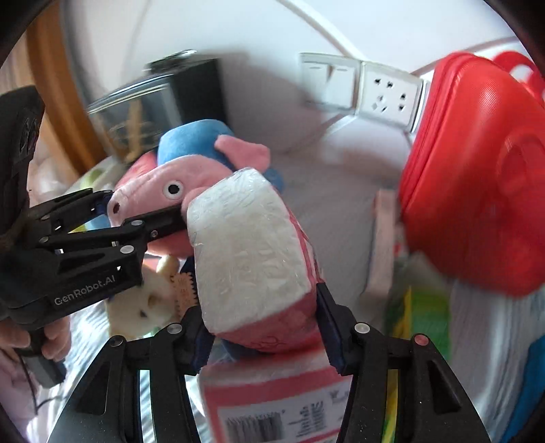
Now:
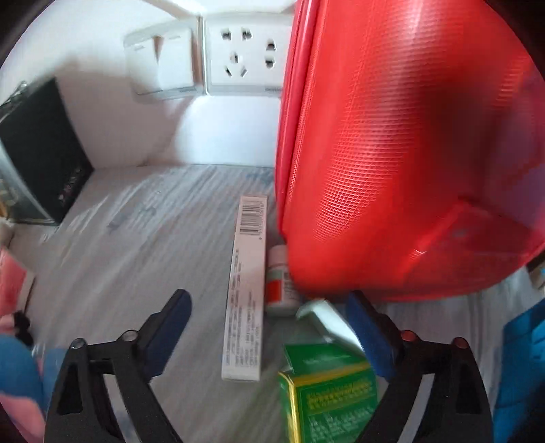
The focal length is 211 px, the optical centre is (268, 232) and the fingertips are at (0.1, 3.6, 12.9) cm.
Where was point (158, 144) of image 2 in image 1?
[303, 141]
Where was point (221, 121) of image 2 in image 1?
[358, 138]
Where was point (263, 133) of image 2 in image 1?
[385, 154]
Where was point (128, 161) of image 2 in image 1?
[272, 147]
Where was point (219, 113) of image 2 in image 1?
[358, 132]
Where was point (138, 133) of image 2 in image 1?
[290, 128]
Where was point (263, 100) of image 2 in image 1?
[390, 131]
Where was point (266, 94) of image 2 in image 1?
[394, 127]
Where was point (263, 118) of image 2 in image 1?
[387, 144]
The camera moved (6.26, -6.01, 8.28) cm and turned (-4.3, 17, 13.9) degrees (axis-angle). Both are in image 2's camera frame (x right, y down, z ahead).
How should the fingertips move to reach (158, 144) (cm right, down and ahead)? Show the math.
Match in image 1: (303, 141)
Lens distortion: too large to triangulate
Depth by eye ≈ 22.0 cm
Right of the camera ≈ -13.7 cm
Down from the camera ≈ -11.0 cm
From the fingertips = (right, down, depth) - fingertips = (-13.7, -11.0, 22.0) - (0.1, 3.6, 12.9) = (-13.8, -14.6, 9.1) cm
Between the fingers? no
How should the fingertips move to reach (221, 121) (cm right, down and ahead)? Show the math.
Match in image 1: (358, 138)
Lens distortion: too large to triangulate
Depth by eye ≈ 19.8 cm
Right of the camera ≈ -5.0 cm
Down from the camera ≈ -11.8 cm
From the fingertips = (right, down, depth) - fingertips = (-5.0, -11.8, 19.8) - (0.1, 3.6, 12.9) = (-5.1, -15.4, 6.9) cm
Between the fingers? no
